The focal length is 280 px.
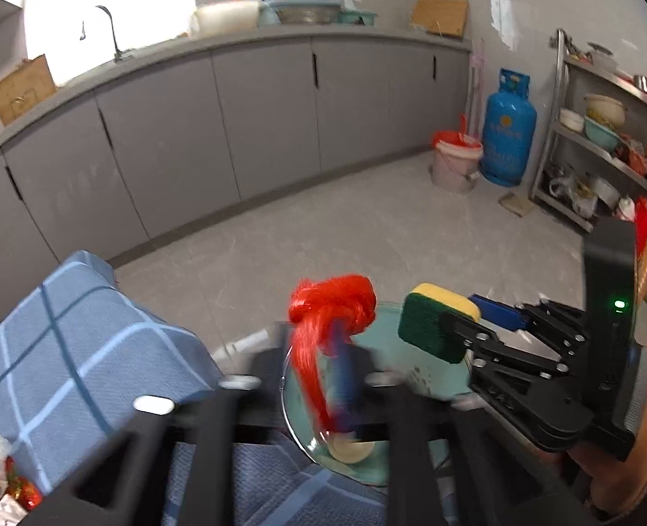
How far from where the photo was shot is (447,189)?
1313 mm

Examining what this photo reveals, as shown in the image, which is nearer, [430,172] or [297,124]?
[297,124]

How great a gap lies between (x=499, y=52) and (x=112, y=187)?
209.0 cm

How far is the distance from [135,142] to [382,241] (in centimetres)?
97.5

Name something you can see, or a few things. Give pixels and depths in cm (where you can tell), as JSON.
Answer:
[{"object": "teal trash bin", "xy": [429, 369], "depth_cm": 35.6}, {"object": "red plastic bag", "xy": [333, 319]}, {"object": "pink bucket", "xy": [454, 162], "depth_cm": 116.9}, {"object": "blue checked cloth", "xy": [81, 346], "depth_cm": 19.9}, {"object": "blue gas cylinder", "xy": [507, 135], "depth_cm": 115.2}, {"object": "sponge", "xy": [434, 319], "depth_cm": 21.8}]

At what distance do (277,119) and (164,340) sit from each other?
1.02m

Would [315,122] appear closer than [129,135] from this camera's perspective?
No

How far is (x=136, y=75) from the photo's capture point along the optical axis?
615 mm

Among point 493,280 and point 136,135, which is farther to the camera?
point 493,280

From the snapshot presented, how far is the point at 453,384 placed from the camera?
1.010ft

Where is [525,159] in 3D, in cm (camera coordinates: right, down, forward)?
(114.2, -56.8, 121.9)

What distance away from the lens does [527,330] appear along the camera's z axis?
17.1 cm

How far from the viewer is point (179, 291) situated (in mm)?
907

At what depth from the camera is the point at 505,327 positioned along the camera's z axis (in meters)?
0.19

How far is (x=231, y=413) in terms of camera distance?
64 millimetres

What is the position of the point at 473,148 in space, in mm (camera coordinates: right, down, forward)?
(704, -522, 1109)

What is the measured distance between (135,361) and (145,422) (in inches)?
7.32

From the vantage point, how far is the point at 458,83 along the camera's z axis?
142.1 centimetres
